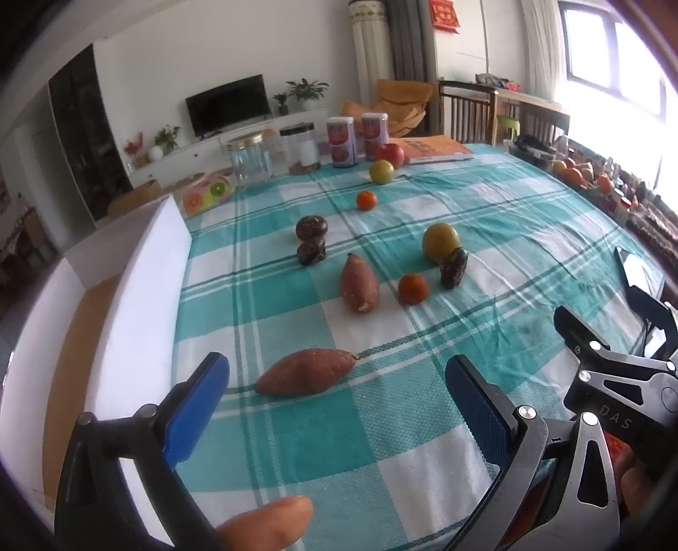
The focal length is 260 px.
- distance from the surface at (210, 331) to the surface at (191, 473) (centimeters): 16.1
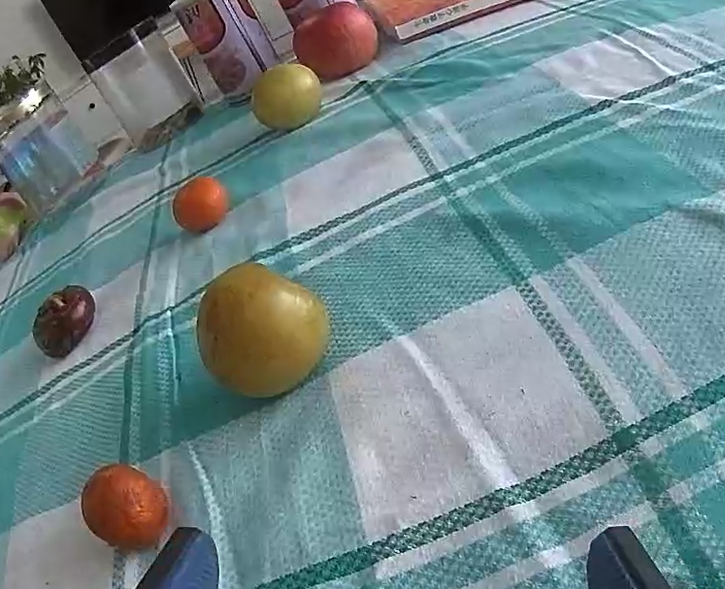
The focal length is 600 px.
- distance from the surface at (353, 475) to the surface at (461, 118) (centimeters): 21.8
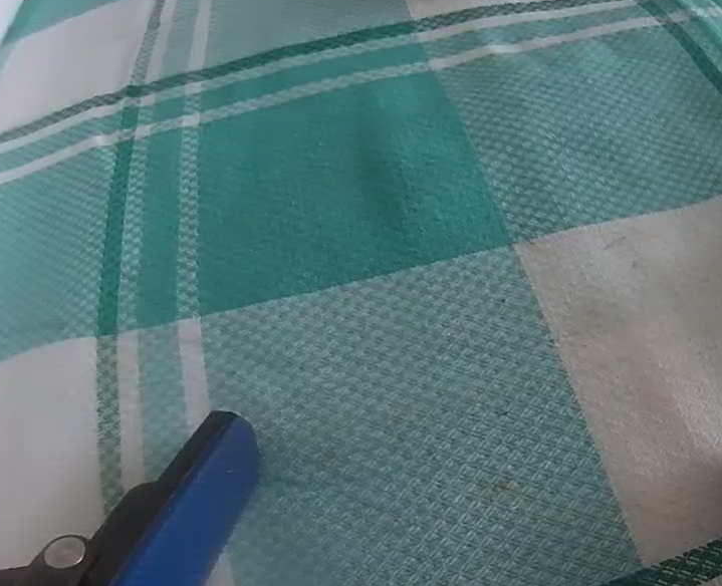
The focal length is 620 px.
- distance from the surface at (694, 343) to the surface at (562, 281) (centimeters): 3.1
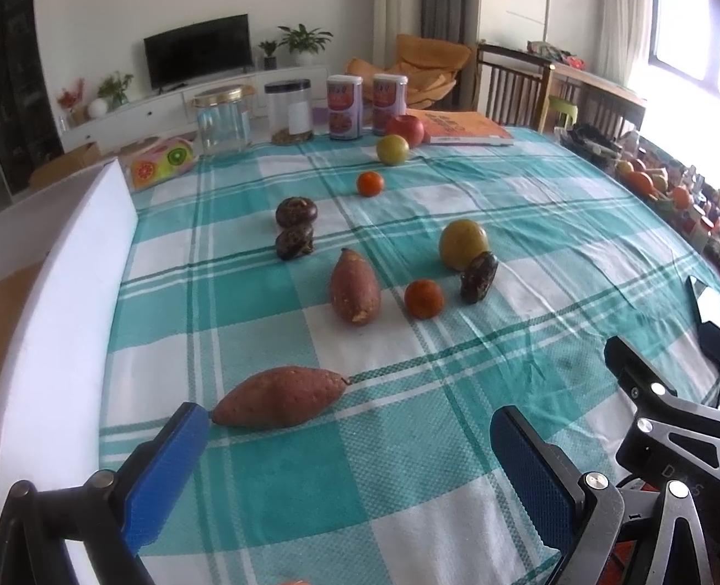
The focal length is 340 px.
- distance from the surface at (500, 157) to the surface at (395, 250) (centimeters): 37.5
